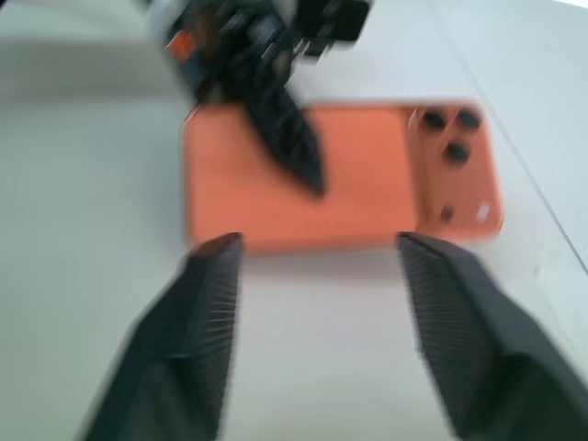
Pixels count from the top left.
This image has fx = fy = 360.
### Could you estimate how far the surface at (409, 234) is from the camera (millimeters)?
About 96 millimeters from the camera.

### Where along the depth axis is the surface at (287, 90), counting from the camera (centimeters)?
18 centimeters or so.

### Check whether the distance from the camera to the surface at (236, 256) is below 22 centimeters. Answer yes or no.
yes

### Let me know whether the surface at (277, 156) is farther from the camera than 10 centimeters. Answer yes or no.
yes

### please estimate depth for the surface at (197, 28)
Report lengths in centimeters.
18 centimeters or so.

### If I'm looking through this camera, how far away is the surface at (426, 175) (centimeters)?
Estimated at 20 centimeters.

